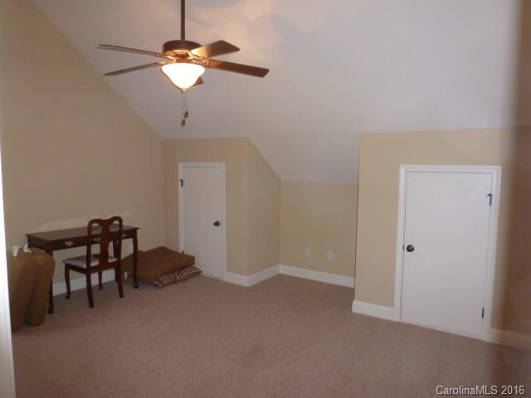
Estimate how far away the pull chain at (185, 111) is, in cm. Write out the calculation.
Opposite edges: (185, 90), (184, 126)
Real size ~ 26.6 cm
Apparent size = sqrt((185 - 184)**2 + (126 - 90)**2) = 36 px
Focal length ~ 370 px
Distance = focal length * real size / apparent size = 370 * 26.6 / 36 = 273.4 cm
